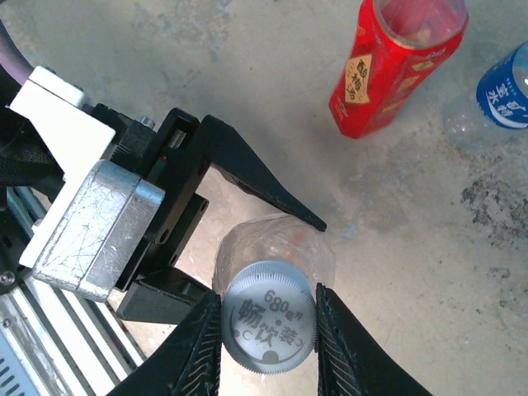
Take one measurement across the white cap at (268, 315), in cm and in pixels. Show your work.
Physical size ≈ 3.1 cm
Opposite edges: (268, 261), (268, 374)
Apparent size = 374 − 261 = 113 px
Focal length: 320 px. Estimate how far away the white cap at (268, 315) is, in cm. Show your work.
Distance from the camera = focal length × physical size / apparent size = 320 × 3.1 / 113 = 8.8 cm
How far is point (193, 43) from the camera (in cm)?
39.4
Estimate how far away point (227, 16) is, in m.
0.397
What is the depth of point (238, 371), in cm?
34.0
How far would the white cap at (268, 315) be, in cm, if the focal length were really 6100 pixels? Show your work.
Distance from the camera = focal length × physical size / apparent size = 6100 × 3.1 / 113 = 167.3 cm
